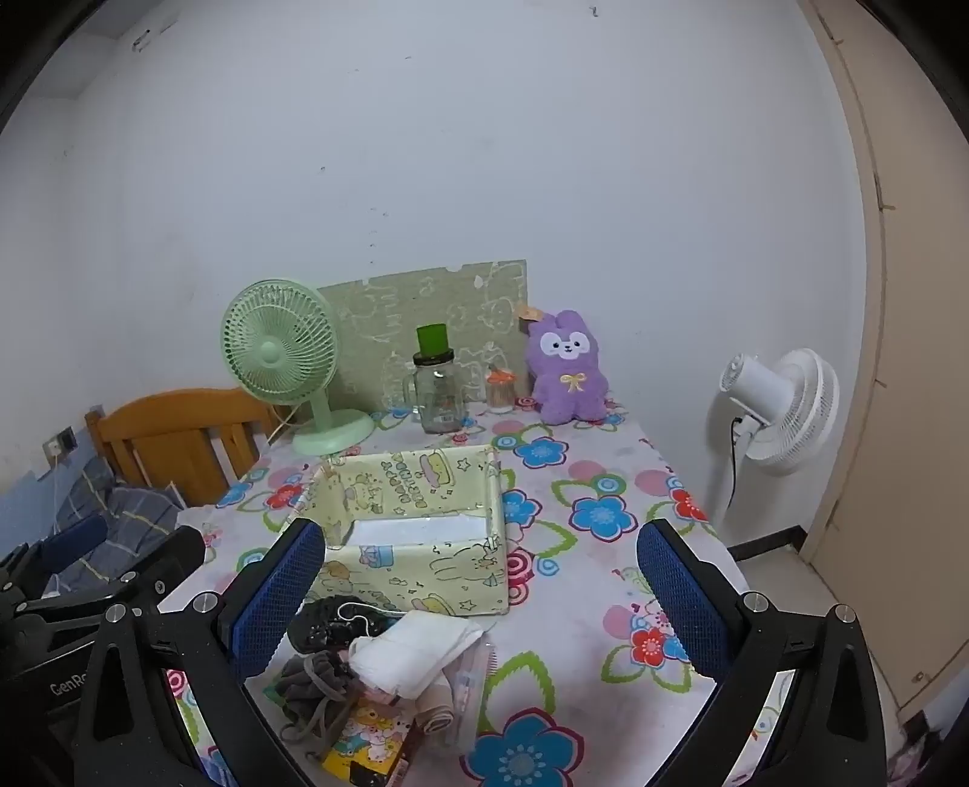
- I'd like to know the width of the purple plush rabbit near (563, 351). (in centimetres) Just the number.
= 12
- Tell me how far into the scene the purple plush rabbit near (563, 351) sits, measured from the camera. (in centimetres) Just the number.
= 64
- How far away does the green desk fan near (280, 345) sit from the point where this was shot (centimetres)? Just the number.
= 51
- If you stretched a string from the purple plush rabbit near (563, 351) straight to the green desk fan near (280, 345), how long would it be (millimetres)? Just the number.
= 474
